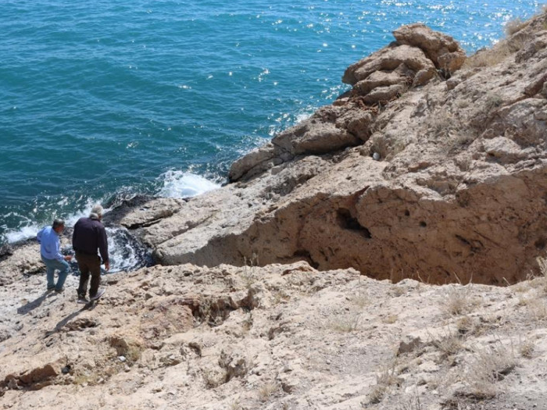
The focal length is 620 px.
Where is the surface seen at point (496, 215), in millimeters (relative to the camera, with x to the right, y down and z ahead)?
(3273, 161, 9343)

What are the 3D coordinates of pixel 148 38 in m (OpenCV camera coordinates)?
(-5.80, -7.75, 28.44)

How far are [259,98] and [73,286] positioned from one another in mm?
13499

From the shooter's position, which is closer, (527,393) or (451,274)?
(527,393)

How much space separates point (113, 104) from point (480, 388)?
2025 cm

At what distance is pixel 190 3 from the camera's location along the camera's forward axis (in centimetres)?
3331

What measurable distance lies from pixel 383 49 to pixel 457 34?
1434 cm

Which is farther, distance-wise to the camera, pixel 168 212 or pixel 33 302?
pixel 168 212

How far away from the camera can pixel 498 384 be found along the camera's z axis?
4.95 m

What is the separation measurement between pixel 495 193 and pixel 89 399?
630 cm

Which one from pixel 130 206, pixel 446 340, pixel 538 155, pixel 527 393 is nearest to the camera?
pixel 527 393

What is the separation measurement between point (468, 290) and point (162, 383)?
3.54 metres

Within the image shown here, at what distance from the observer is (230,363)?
22.4ft

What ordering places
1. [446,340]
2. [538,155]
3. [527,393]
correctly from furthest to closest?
[538,155]
[446,340]
[527,393]

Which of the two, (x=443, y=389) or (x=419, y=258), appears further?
(x=419, y=258)

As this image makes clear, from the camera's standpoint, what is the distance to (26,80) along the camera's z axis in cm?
2414

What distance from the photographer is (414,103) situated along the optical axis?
12.9m

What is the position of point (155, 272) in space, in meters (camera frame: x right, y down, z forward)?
(-2.00, 1.14, 10.40)

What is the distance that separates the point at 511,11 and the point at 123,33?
777 inches

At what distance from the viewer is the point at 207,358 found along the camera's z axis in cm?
717

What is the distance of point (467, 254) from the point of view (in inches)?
385

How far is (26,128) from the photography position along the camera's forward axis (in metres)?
21.0

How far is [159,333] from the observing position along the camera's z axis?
323 inches
